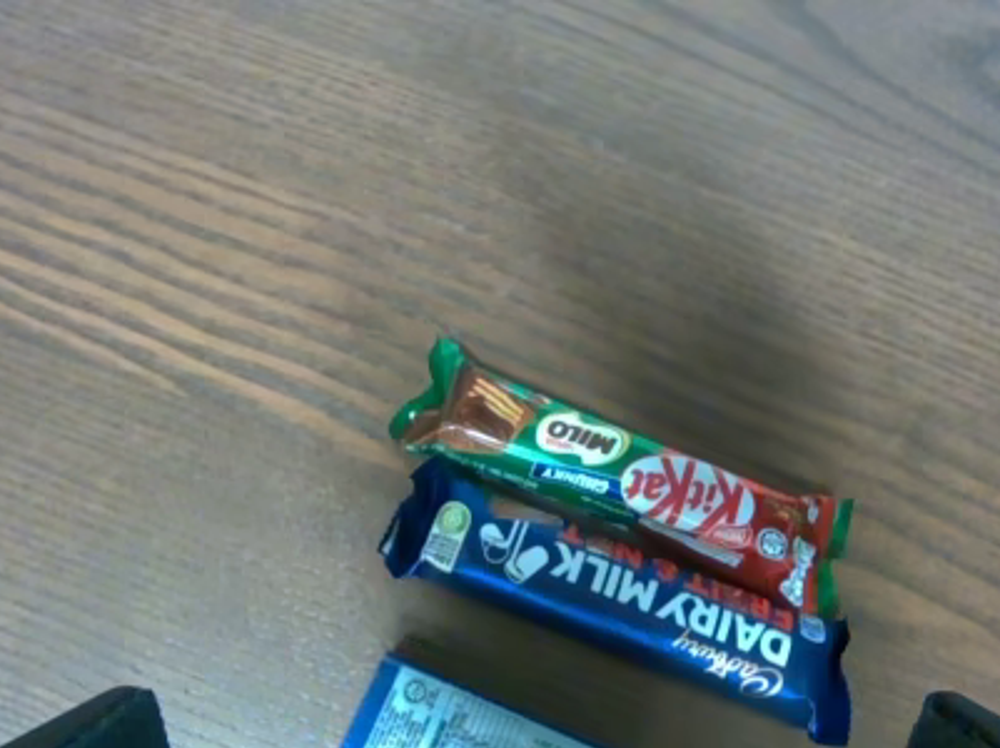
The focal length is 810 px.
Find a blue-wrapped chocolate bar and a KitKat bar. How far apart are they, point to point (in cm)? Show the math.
Blue-wrapped chocolate bar: at (704, 632), depth ~ 22.9 cm
KitKat bar: at (759, 534), depth ~ 23.7 cm
Gap in the image plane ~ 3.2 cm
Depth gap = 23.7 - 22.9 = 0.8 cm
Straight-line distance = sqrt(gap in the image plane**2 + depth gap**2) = sqrt(3.2**2 + 0.8**2) = 3.3 cm
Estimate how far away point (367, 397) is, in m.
0.255
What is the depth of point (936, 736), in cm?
8.8
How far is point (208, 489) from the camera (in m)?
0.240
